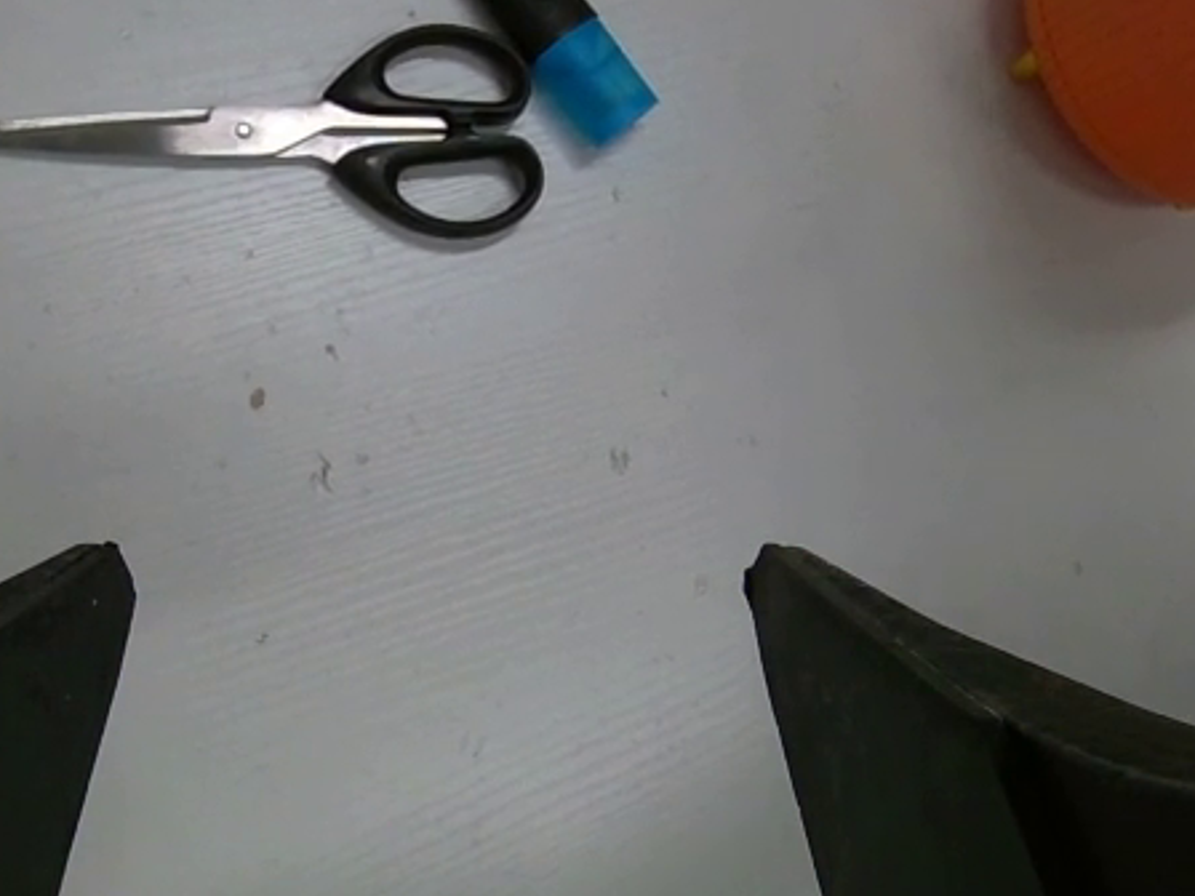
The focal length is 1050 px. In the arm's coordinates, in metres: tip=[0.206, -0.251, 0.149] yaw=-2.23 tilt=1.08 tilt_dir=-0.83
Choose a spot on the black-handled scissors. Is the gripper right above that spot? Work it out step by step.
Black-handled scissors: pixel (289, 129)
Where the gripper would land: (304, 593)
Offset right in the image ~ -0.008 m
Offset up in the image ~ 0.129 m
Image right, in the arm's axes = (cos(yaw), sin(yaw)) = (cos(-2.23), sin(-2.23)) = (-0.612, -0.790)
Image up, in the arm's axes = (-sin(yaw), cos(yaw)) = (0.790, -0.612)
Move = offset right * image right + offset up * image up = -0.008 * (-0.612, -0.790) + 0.129 * (0.790, -0.612) = (0.107, -0.073) m
Goal = tip + move = (0.206, -0.251) + (0.107, -0.073) = (0.313, -0.324) m
Length of the move = sqrt(0.107**2 + (-0.073)**2) = 0.130 m
Lined up (within 0.02 m)? 0.130 >= 0.02, so no
